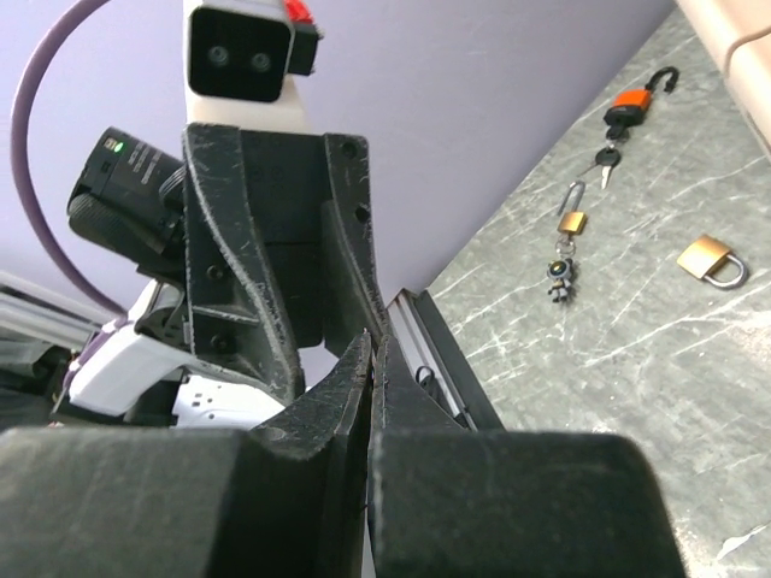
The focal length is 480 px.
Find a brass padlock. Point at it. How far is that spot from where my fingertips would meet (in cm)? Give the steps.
Where the fingertips would meet: pixel (377, 345), depth: about 14.9 cm
Brass padlock: pixel (707, 253), depth: about 44.7 cm
Forward = object depth - fingertip depth = 44.7 - 14.9 = 29.8 cm
Right of the fingertips: about 30.4 cm
Down from the fingertips: about -5.0 cm
Distance = sqrt(forward^2 + right^2 + down^2) = sqrt(29.8^2 + 30.4^2 + (-5.0)^2) = 42.9 cm
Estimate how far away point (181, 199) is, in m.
0.262
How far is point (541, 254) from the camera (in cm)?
62.4
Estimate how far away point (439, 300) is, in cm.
74.8
